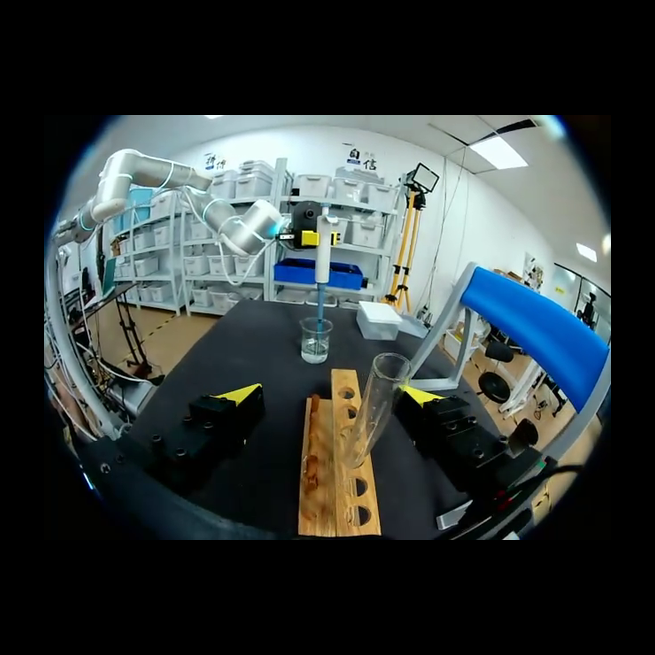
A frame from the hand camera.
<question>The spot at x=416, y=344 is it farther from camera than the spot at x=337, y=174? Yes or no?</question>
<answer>no</answer>
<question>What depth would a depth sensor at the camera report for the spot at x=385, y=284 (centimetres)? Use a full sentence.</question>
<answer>The camera sees the spot at x=385, y=284 at a depth of 180 cm.</answer>
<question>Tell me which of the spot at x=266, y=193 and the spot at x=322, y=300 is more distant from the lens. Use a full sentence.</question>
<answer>Of the two, the spot at x=266, y=193 and the spot at x=322, y=300, the farther is the spot at x=266, y=193.</answer>
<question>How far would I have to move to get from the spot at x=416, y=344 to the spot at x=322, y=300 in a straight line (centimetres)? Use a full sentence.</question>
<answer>The 3D distance between the spot at x=416, y=344 and the spot at x=322, y=300 comes to 33 cm.</answer>
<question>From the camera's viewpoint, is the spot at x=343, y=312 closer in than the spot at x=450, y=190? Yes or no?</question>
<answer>yes</answer>
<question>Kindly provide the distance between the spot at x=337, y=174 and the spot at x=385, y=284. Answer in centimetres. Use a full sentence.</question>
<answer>The real-world distance between the spot at x=337, y=174 and the spot at x=385, y=284 is approximately 145 cm.</answer>
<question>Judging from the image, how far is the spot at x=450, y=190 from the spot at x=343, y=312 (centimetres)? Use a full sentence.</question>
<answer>Going straight from the spot at x=450, y=190 to the spot at x=343, y=312 covers 263 cm.</answer>
